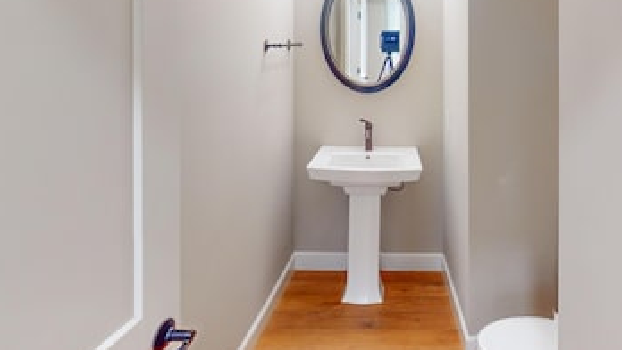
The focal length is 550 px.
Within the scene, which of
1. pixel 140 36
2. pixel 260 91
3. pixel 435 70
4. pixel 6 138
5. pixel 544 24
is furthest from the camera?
pixel 435 70

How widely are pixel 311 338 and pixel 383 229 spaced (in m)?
1.21

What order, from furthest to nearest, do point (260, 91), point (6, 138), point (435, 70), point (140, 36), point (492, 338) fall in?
point (435, 70), point (260, 91), point (492, 338), point (140, 36), point (6, 138)

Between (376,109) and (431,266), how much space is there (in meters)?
1.15

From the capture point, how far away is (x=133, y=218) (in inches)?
34.6

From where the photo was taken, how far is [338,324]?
292 cm

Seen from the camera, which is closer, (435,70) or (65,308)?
(65,308)

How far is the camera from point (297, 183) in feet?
12.6

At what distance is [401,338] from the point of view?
271cm

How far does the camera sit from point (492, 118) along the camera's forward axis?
7.70 feet

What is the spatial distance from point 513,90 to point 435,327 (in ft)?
4.23

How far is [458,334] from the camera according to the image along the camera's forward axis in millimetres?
2687

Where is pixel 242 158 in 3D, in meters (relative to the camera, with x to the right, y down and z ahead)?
(-0.29, -0.08, 2.50)

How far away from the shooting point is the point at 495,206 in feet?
7.75

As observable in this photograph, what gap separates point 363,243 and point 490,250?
3.09ft

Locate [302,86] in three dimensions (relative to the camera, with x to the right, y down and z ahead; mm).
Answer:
(-42, -604, 3758)

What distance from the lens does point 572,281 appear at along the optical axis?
3.59ft

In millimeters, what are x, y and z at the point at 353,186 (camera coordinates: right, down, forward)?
(246, 63, 3095)

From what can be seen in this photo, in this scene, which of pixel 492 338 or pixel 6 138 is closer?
pixel 6 138

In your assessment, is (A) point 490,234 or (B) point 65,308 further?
(A) point 490,234

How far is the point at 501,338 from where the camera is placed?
1.84 metres

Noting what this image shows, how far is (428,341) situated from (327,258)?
1288 mm

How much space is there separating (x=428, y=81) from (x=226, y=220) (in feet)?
6.36
